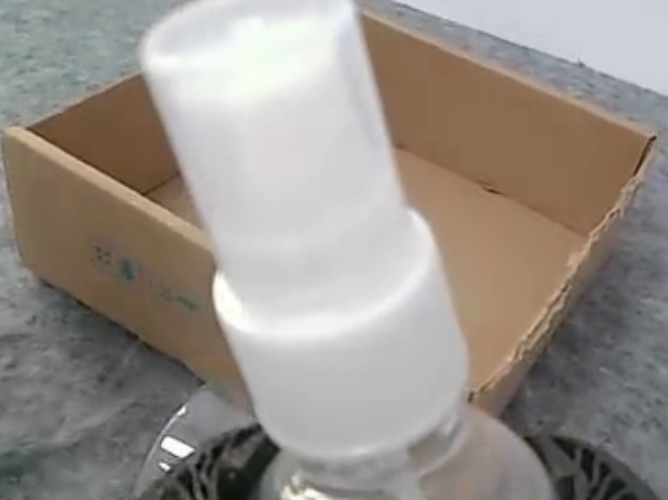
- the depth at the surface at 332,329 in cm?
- Around 8.6 cm
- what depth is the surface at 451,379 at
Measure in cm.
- Around 9.6 cm
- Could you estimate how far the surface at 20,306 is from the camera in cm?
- Around 28.9 cm
